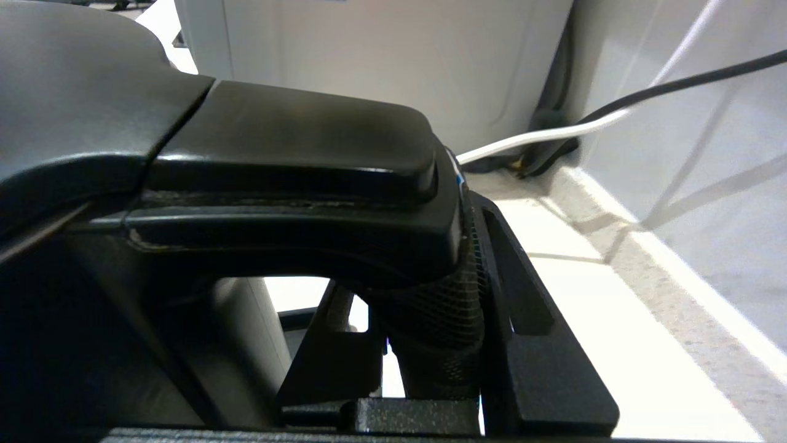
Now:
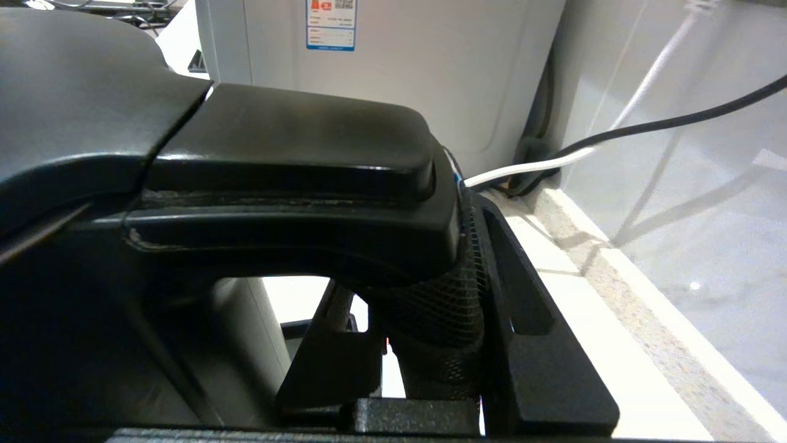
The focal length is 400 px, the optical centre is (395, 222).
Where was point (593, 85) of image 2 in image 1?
[622, 45]
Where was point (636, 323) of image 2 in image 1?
[674, 316]
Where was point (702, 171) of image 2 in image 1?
[763, 135]
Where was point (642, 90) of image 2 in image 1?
[684, 44]
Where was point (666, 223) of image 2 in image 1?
[712, 199]
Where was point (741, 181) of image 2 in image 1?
out of view
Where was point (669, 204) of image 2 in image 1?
[717, 177]
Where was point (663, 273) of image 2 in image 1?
[707, 258]
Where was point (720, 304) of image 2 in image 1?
[786, 294]
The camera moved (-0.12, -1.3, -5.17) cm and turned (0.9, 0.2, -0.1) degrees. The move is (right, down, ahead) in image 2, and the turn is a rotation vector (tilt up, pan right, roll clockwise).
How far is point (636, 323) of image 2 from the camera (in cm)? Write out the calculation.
Same point in image 1: (674, 316)
Lens distortion: small
Without the rotation = (674, 316) rotated by (-0.9, -0.2, 0.1) degrees = (673, 323)
Shift in x = 673 - 636 = 37 px
Pixels from centre = 673 - 395 = 278 px
Depth = (focal length · move right - pixels from centre · move ahead) / shift = (400 · (-0.12) - 278 · (-5.17)) / 37 = (-48 - (-1437.26)) / 37 = 1389.26 / 37 = 37.5 cm
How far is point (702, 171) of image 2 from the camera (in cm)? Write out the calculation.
Same point in image 1: (763, 135)
Lens distortion: small
Without the rotation = (763, 135) rotated by (-0.9, -0.2, 0.1) degrees = (759, 142)
Shift in x = 759 - 702 = 57 px
Pixels from centre = 759 - 395 = 364 px
Depth = (focal length · move right - pixels from centre · move ahead) / shift = (400 · (-0.12) - 364 · (-5.17)) / 57 = (-48 - (-1881.88)) / 57 = 1833.88 / 57 = 32.2 cm
